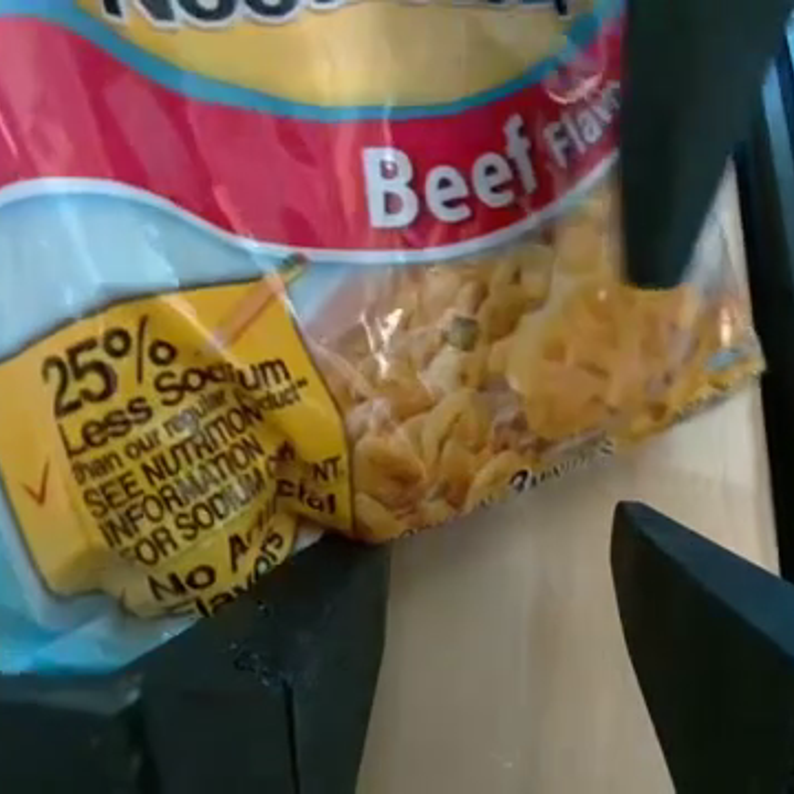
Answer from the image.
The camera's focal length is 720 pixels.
What lateral correction lines the TCP up with the beef packet seen at (270,287)? Answer in cm. Count right as positive. Answer: -2.9
Please report the distance between the lens and the beef packet seen at (270,287). Answer in cm. Answer: 8.3
